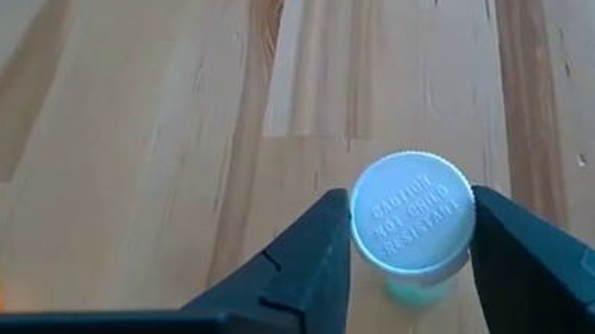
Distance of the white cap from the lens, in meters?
about 0.096 m
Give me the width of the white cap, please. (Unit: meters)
about 0.025 m
